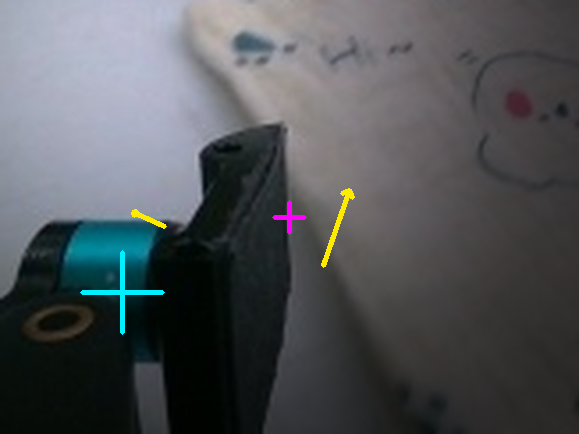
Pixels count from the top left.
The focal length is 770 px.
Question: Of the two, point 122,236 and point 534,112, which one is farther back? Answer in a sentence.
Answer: I'd go with point 534,112.

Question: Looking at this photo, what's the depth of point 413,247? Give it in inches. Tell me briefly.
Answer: About 6.5 inches.

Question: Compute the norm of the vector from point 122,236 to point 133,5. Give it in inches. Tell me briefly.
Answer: Close to 5.4 inches.

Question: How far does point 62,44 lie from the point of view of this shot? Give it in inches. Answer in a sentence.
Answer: Its depth is about 7.6 inches.

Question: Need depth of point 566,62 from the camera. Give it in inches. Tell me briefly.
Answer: 8.2 inches from the camera.

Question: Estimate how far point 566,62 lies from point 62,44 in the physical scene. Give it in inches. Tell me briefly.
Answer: approx 5.3 inches

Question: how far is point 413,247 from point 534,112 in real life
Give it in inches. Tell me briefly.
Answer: Looks like 2.3 inches.

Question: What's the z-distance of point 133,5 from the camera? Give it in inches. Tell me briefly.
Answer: Approximately 8.1 inches.

